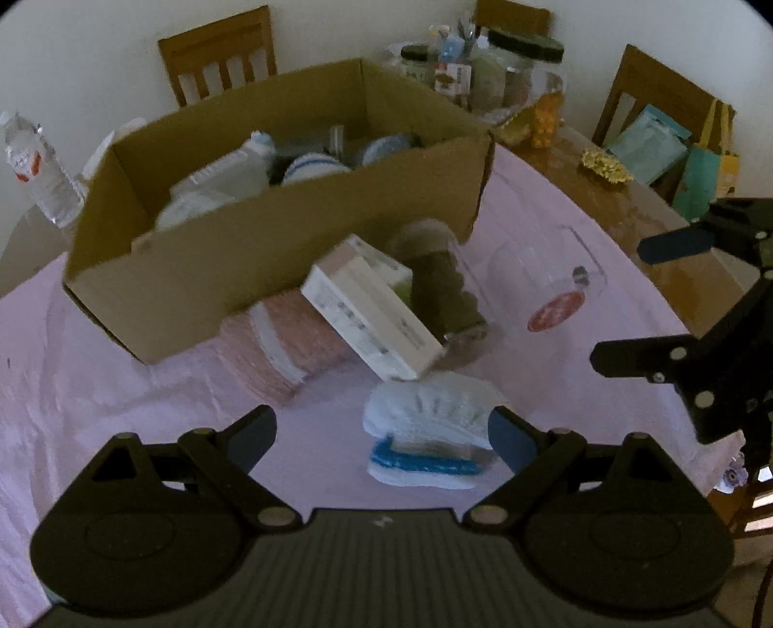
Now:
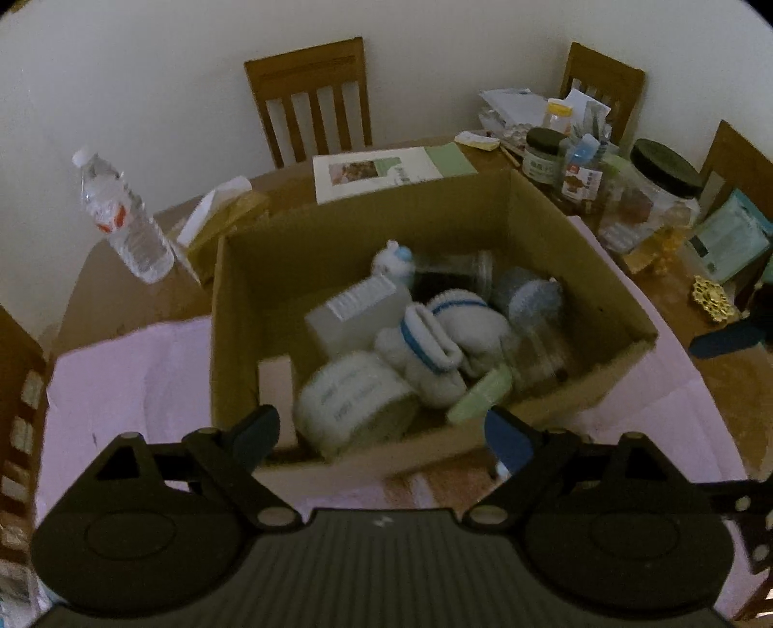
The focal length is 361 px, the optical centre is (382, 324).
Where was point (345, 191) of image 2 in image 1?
hidden
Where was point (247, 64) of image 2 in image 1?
[160, 42]
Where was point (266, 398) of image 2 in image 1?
[135, 262]
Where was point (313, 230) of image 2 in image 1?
[185, 130]
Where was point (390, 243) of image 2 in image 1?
[253, 133]
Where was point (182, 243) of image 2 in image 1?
[85, 177]
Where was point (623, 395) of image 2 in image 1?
[499, 234]
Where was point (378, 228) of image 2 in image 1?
[240, 122]
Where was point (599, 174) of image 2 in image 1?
[469, 68]
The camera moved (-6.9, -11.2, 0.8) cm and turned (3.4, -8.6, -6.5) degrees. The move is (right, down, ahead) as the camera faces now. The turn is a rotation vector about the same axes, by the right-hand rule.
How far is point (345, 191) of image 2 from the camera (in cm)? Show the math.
In image 1: hidden, so can't triangulate
Depth by eye ≈ 46.5 cm
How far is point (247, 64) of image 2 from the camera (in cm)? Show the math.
In image 1: (160, 42)
Lens distortion: too large to triangulate
Depth by eye ≈ 85.0 cm
